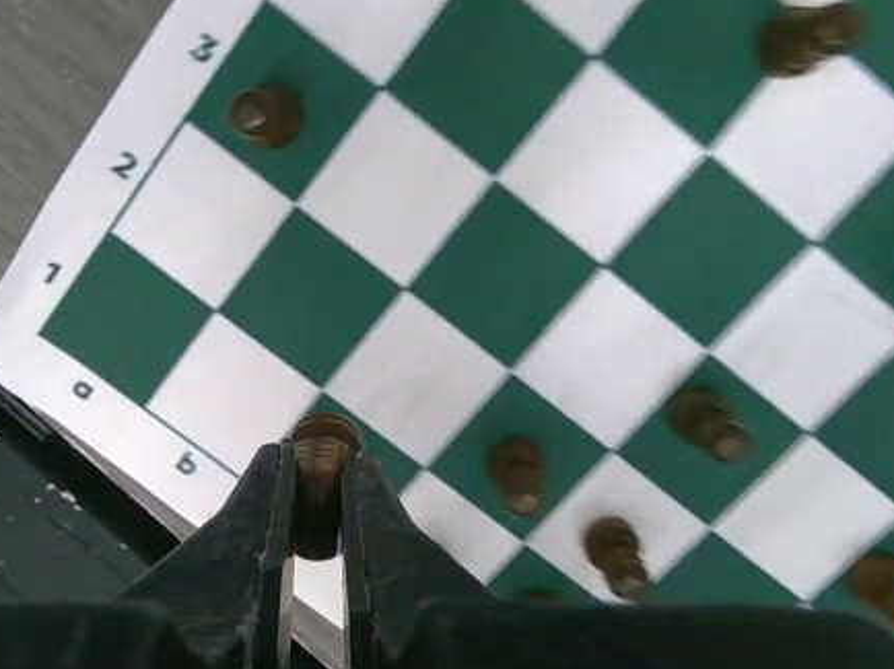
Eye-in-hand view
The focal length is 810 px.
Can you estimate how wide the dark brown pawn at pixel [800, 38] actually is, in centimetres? 1.2 cm.
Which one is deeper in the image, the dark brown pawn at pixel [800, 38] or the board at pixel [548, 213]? The board.
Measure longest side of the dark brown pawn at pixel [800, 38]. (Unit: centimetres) 2.2 cm.
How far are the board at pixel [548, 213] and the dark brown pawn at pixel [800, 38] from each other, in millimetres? 66 mm.
